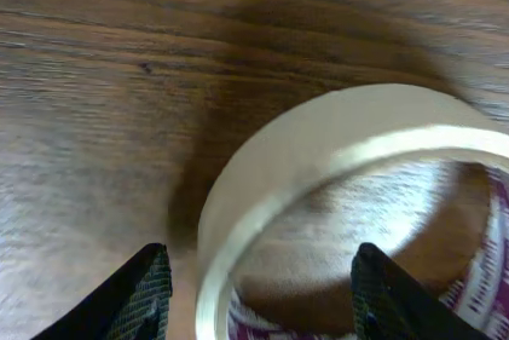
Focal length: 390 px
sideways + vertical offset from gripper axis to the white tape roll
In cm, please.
Right 2.0 centimeters, up 4.0 centimeters.
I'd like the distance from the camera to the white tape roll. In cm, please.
7.3 centimeters.
